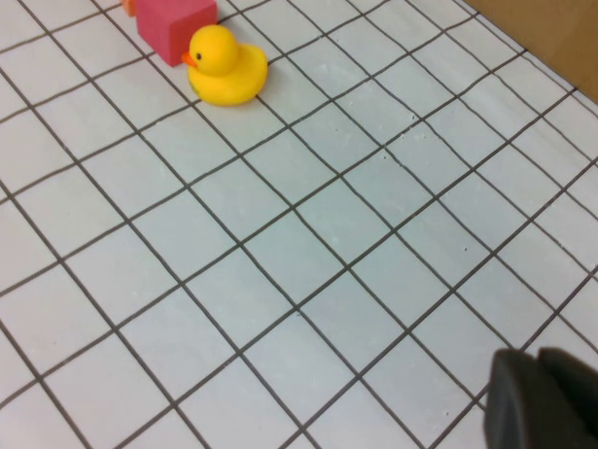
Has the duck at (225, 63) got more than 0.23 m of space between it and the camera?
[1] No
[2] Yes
[2]
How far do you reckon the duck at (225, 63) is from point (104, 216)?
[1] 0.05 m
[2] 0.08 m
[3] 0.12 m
[3]
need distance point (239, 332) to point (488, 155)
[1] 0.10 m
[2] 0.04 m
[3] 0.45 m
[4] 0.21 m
[4]
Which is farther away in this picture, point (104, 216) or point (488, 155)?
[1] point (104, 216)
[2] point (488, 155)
[2]
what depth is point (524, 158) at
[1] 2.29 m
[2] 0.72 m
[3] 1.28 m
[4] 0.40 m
[4]
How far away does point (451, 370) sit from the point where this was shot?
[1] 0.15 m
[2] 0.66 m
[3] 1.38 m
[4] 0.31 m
[4]
